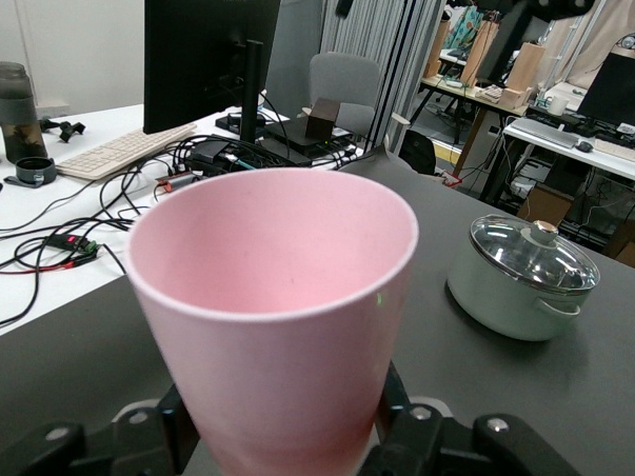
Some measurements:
the point at (x=564, y=100) camera distance - 2.33 m
line length the point at (x=7, y=11) to the point at (x=360, y=167) - 1.79 m
the point at (x=523, y=243) depth - 0.74 m
measured depth of the point at (x=7, y=11) - 1.81 m
measured depth of the point at (x=360, y=167) - 1.28 m
the point at (x=618, y=115) depth (from camera) - 2.10 m
